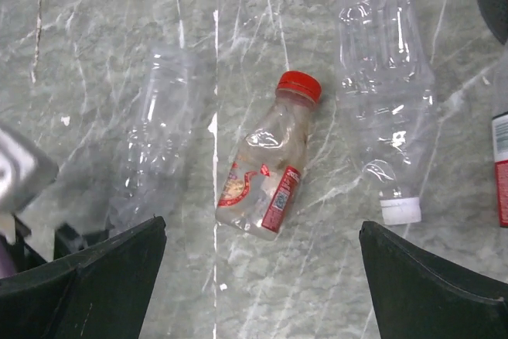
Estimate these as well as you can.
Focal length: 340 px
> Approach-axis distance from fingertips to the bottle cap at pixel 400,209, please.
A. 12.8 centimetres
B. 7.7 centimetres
B. 7.7 centimetres
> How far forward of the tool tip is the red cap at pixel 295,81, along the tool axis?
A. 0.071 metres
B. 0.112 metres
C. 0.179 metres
C. 0.179 metres
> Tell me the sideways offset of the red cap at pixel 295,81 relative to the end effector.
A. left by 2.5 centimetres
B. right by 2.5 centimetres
B. right by 2.5 centimetres
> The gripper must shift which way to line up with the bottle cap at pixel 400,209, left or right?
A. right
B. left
A. right
